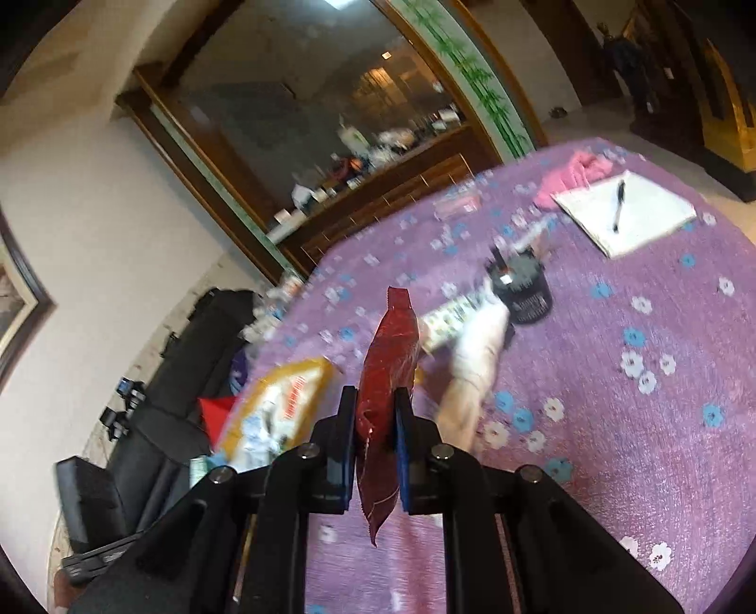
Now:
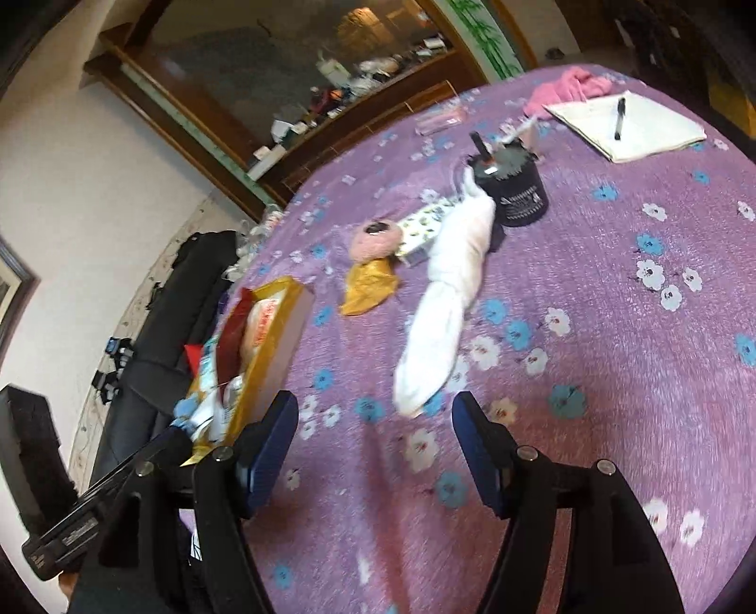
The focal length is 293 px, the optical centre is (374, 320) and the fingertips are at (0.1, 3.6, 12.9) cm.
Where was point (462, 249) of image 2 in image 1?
[481, 353]
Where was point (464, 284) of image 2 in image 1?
[481, 382]
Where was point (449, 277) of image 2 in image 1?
[470, 375]
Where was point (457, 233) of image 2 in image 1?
[477, 338]
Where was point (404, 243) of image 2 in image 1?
[430, 339]
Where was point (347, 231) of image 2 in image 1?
[375, 318]
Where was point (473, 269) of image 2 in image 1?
[489, 369]
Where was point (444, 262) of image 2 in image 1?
[466, 363]
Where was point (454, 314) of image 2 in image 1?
[473, 407]
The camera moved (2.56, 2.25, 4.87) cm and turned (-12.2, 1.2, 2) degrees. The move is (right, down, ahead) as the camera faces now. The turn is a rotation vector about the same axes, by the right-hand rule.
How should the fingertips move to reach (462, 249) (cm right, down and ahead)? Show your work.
Same point in image 1: (481, 353)
Lens distortion: too large to triangulate
Depth ≈ 19.6 cm
Right of the camera ≈ 6.2 cm
Down from the camera ≈ -5.0 cm
From the fingertips = (right, down, depth) − fingertips = (6.2, -5.0, 19.6) − (0.1, 3.6, 12.9) = (6.1, -8.6, 6.7) cm
Would closing now pinch that exact spot? no
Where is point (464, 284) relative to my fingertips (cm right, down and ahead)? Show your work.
Same point in image 1: (481, 382)
Lens distortion: too large to triangulate
Depth ≈ 19.1 cm
Right of the camera ≈ 6.1 cm
Down from the camera ≈ -2.5 cm
From the fingertips = (right, down, depth) − fingertips = (6.1, -2.5, 19.1) − (0.1, 3.6, 12.9) = (6.0, -6.1, 6.2) cm
Would closing now pinch that exact spot? no
